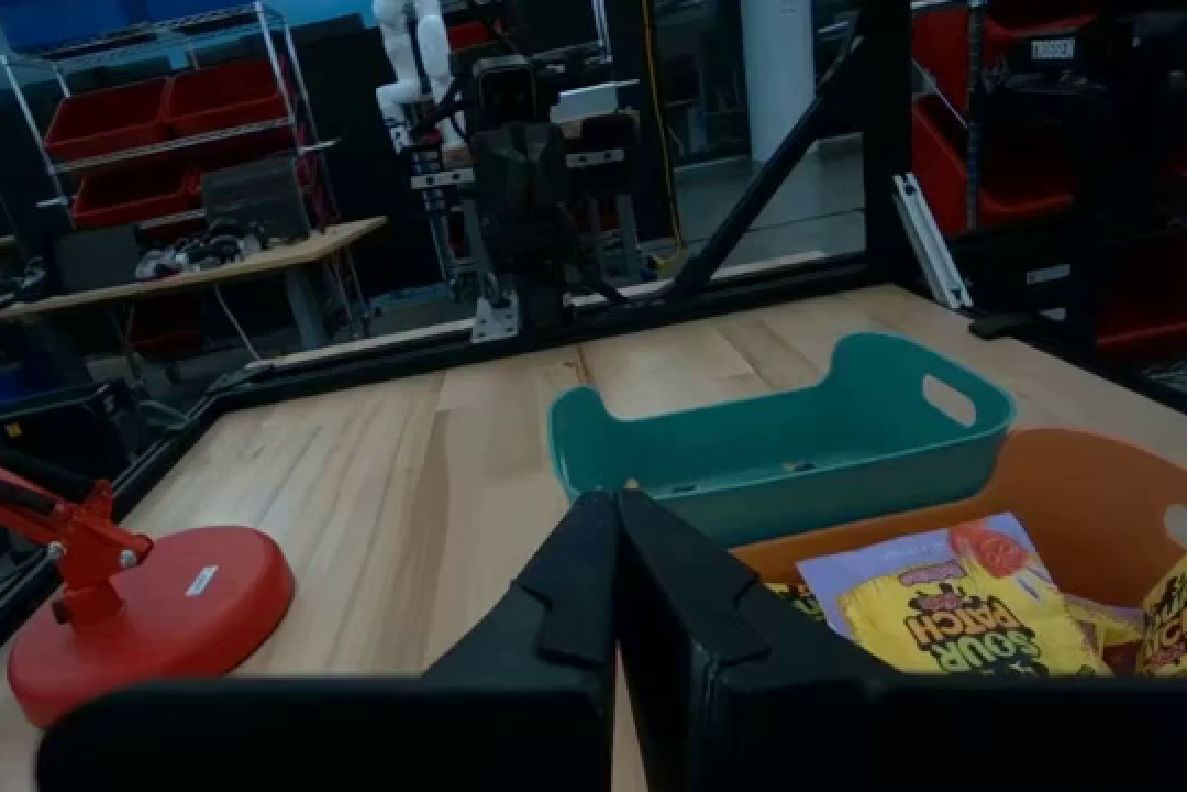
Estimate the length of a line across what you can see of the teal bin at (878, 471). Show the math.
True size ≈ 21.2 cm
Opposite edges: (563, 485), (1010, 398)
Size in the image = √((1010 − 563)² + (485 − 398)²) = 455 px
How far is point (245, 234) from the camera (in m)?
2.828
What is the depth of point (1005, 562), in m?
0.254
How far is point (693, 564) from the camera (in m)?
0.078
